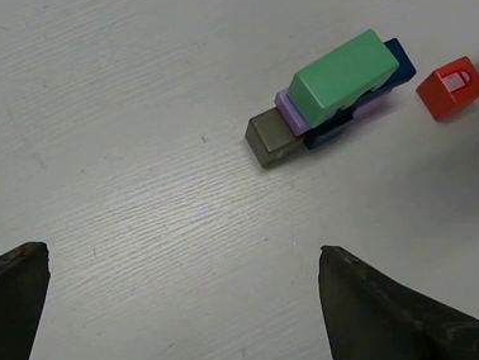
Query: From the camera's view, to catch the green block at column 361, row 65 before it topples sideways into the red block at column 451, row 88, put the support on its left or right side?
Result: right
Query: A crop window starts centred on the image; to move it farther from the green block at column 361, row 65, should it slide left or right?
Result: left
